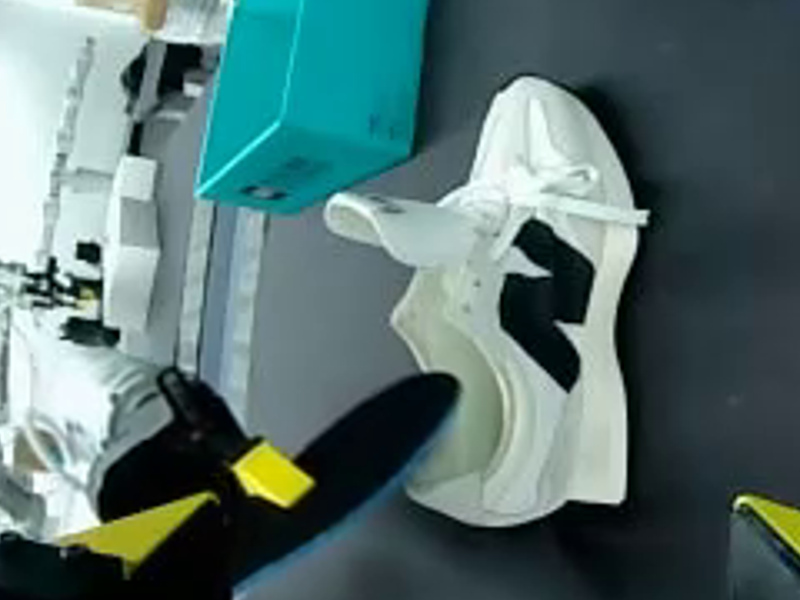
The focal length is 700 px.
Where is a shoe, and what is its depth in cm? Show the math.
Pixel: (518, 265)
Opposite edges: (471, 170), (570, 499)
Size in pixels = √((570 - 471)² + (499 - 170)²) = 344 px
Actual size ≈ 20.9 cm
Distance = focal length × actual size / size in pixels = 700 × 20.9 / 344 = 42.5 cm
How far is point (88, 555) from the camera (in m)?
0.071
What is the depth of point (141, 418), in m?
0.420
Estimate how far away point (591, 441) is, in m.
0.388
